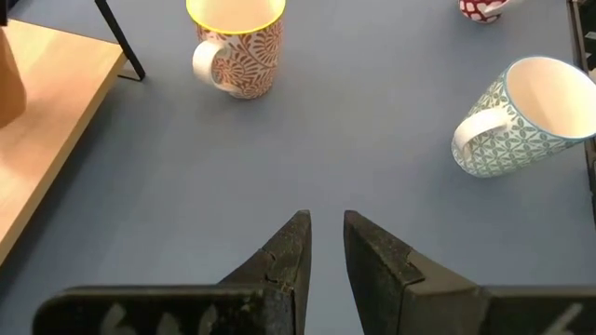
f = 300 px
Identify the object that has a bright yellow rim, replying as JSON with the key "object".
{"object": "mug"}
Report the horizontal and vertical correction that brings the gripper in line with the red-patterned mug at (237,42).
left: 7 cm, then up: 7 cm
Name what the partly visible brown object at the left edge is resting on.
The light wooden board
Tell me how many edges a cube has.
Twelve edges
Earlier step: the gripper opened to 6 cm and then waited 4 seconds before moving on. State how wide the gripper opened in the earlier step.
The gripper opened to 6 cm.
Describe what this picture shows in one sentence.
A dark two-fingered gripper is over a grey-blue surface with patterned mugs on it and a wooden-topped stand with a black leg at the left.
